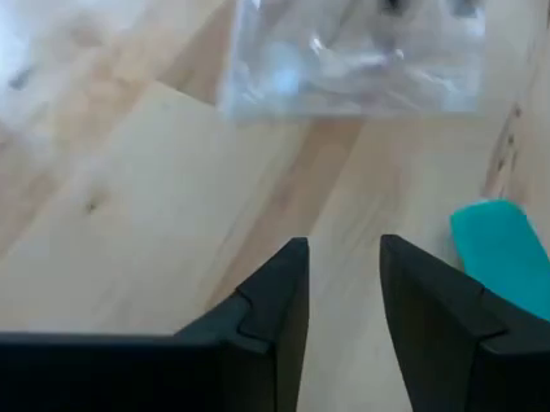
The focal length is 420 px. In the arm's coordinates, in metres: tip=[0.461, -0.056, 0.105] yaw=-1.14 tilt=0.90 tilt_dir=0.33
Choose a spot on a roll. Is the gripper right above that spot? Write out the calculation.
Roll: at (511, 263)
Where the gripper would land: (293, 339)
Offset right in the picture ≈ 0.107 m
Offset up in the picture ≈ 0.033 m
Picture right, in the arm's axes = (cos(yaw), sin(yaw)) = (cos(-1.14), sin(-1.14)) = (0.418, -0.909)
Picture up, in the arm's axes = (-sin(yaw), cos(yaw)) = (0.909, 0.418)
Move = offset right * picture right + offset up * picture up = 0.107 * (0.418, -0.909) + 0.033 * (0.909, 0.418) = (0.075, -0.083) m
New position = tip + move = (0.461, -0.056) + (0.075, -0.083) = (0.536, -0.139) m
Length of the move = sqrt(0.075^2 + (-0.083)^2) = 0.112 m
Lined up (within 0.02 m)? 0.112 >= 0.02, so no
